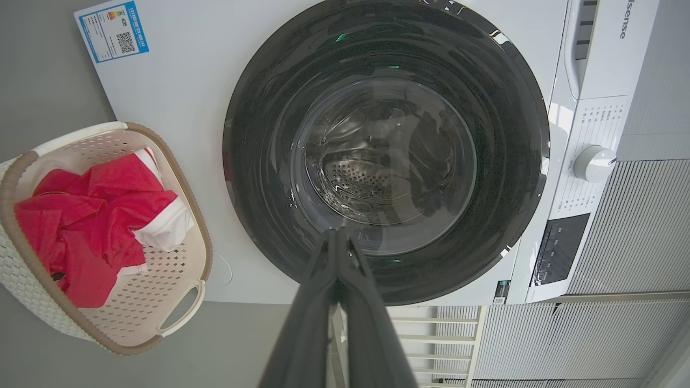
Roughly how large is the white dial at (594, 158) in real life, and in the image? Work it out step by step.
Physical span ≈ 4.9 cm
Edges: (585, 180), (601, 146)
Apparent span = √((601 - 585)² + (180 - 146)²) = 38 px
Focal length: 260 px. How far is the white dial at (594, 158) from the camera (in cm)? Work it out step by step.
Distance from the camera = focal length · physical span / apparent span = 260 · 4.9 / 38 = 33.5 cm
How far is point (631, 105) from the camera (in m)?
0.315
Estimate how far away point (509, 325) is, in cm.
139.8
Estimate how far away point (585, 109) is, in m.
0.327
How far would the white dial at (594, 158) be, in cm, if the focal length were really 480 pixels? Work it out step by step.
Distance from the camera = focal length · physical span / apparent span = 480 · 4.9 / 38 = 61.9 cm
